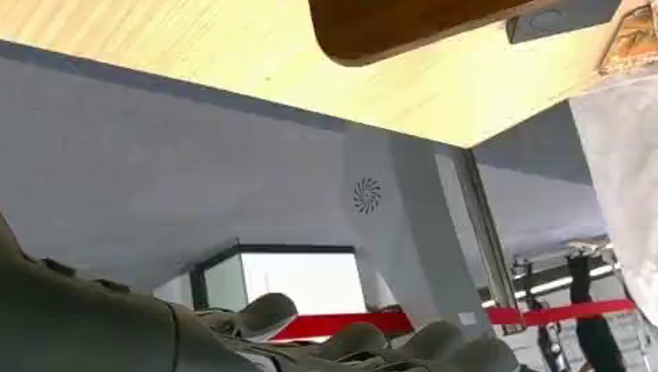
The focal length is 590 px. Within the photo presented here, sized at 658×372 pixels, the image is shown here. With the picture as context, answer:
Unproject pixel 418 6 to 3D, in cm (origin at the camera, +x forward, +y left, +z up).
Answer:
(12.8, -2.0, 3.9)

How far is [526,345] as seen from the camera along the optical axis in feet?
21.80

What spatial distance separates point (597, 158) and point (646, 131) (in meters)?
0.07

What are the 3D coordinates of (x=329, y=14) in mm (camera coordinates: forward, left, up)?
(136, 0, 39)

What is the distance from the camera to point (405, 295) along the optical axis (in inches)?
54.09

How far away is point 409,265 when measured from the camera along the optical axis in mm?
1370

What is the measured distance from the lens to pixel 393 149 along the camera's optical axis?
1.45 m

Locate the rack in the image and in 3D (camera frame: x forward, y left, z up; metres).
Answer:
[439,6], at (0.127, -0.024, 0.039)

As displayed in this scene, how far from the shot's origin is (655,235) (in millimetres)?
630

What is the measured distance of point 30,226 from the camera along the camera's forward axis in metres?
2.65

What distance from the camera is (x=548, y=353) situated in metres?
6.46

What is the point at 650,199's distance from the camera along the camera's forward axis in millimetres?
627
